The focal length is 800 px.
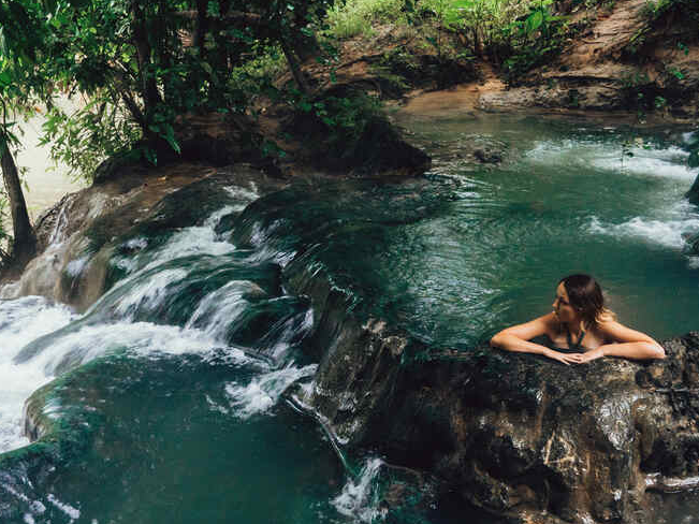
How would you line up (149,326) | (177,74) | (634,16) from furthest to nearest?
(634,16)
(177,74)
(149,326)

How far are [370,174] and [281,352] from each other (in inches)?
157

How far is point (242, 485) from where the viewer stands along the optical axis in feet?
15.0

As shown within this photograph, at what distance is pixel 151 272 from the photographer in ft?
23.5

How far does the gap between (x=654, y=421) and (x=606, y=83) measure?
907 centimetres

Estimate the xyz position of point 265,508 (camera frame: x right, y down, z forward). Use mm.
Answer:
(-454, 1346, 4386)

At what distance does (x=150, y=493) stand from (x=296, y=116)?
7.12 m

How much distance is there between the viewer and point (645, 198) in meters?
8.49

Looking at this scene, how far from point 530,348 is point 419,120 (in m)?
8.20

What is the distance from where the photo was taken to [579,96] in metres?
11.9

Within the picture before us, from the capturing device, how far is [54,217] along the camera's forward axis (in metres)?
10.1

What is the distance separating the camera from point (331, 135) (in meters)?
10.0

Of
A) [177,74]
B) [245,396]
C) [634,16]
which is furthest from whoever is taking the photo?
[634,16]

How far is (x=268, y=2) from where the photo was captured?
8.13m

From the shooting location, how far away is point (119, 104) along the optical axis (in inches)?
392

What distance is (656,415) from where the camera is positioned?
4464 millimetres

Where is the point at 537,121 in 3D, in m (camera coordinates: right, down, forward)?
(2.81, -2.09, 11.92)

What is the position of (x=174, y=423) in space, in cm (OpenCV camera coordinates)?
(-111, 103, 518)

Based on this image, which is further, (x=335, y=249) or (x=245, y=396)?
(x=335, y=249)

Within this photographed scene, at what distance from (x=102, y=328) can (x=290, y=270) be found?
5.34 ft

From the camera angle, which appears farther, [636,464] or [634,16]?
[634,16]

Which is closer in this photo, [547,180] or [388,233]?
[388,233]

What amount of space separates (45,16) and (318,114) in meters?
3.24
